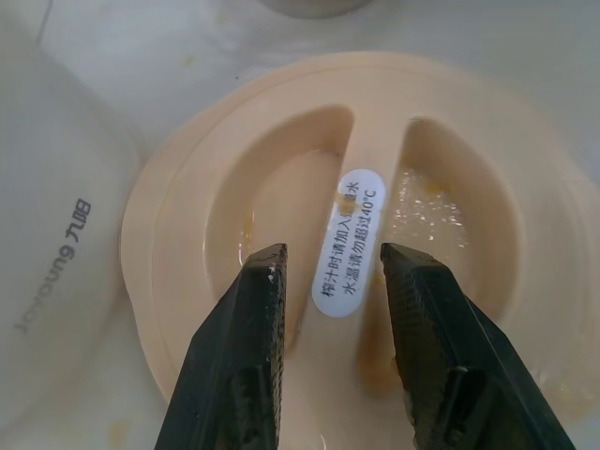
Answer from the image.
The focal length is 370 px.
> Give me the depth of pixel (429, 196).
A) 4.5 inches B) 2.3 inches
A
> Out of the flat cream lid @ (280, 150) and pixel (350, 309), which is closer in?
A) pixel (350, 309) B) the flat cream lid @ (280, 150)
A
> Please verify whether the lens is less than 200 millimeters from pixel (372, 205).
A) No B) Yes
B
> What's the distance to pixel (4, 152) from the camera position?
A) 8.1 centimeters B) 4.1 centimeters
A
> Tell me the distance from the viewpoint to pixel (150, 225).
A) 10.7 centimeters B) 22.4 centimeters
A
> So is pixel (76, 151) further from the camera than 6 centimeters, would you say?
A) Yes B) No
A
